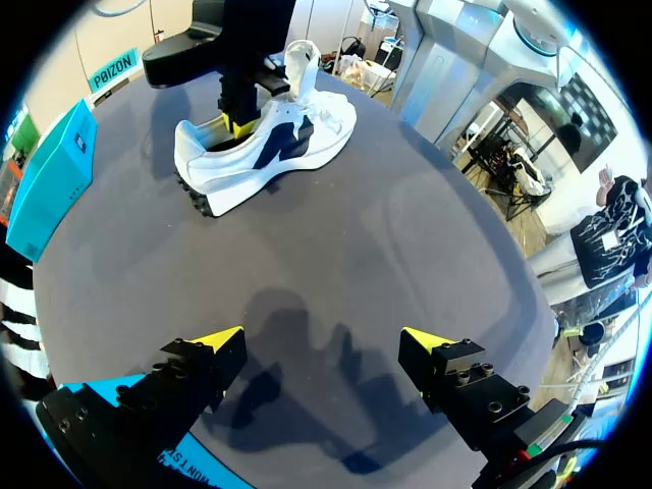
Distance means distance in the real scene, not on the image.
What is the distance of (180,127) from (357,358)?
0.313m

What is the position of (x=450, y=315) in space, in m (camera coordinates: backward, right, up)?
(-0.256, 0.178, -0.093)

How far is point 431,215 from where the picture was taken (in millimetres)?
311

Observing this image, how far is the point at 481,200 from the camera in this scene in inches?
14.00

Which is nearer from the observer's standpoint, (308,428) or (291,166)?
(308,428)

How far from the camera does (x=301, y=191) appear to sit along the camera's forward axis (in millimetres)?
286

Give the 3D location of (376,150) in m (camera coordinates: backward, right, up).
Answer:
(-0.342, 0.092, 0.174)

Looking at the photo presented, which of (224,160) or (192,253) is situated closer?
(224,160)

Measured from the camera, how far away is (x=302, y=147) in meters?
0.260

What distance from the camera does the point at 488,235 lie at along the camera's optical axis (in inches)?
12.76

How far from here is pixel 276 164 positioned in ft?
0.848

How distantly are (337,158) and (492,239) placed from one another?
0.329 m

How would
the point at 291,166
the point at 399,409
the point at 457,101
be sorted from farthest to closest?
the point at 457,101
the point at 291,166
the point at 399,409

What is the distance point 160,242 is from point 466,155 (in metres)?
2.362

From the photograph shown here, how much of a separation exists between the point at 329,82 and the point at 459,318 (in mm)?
578

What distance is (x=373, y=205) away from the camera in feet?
0.973

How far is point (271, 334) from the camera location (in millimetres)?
217

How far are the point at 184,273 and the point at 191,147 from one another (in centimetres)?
14.7

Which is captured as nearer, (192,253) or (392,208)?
(192,253)

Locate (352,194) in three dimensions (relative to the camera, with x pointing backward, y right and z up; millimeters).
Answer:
(-298, 41, 79)

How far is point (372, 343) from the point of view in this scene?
229 mm

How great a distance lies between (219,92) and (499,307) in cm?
73.1

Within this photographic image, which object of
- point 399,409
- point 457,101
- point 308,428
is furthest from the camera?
point 457,101
